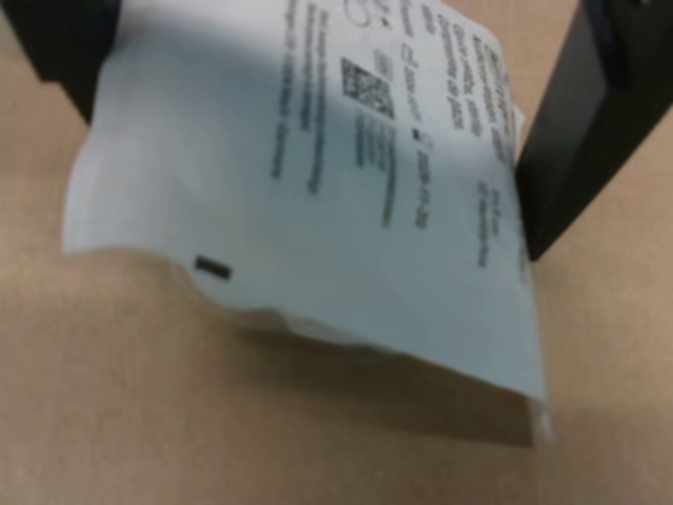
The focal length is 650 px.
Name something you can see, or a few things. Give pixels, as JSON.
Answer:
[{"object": "white sachet", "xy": [338, 201]}]

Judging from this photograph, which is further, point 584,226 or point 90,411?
point 584,226

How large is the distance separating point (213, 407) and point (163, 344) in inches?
0.55

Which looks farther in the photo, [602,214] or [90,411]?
[602,214]

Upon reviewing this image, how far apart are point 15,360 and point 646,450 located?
108mm

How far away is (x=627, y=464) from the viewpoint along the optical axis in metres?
0.114

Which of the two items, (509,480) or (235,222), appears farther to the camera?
(509,480)

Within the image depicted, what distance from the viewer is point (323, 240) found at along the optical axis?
0.090 m

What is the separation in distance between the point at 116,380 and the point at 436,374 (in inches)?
2.15

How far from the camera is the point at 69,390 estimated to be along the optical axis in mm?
105

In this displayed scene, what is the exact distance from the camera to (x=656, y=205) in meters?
0.142

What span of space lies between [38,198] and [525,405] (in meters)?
0.095

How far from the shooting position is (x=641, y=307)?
129 millimetres

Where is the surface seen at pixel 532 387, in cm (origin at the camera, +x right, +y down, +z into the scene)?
(3.0, 2.1, 10.2)

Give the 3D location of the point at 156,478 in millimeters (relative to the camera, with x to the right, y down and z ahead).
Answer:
(-28, 35, 101)

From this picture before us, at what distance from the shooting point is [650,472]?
0.113 m

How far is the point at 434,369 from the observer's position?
0.381 ft

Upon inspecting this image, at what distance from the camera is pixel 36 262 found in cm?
11.4
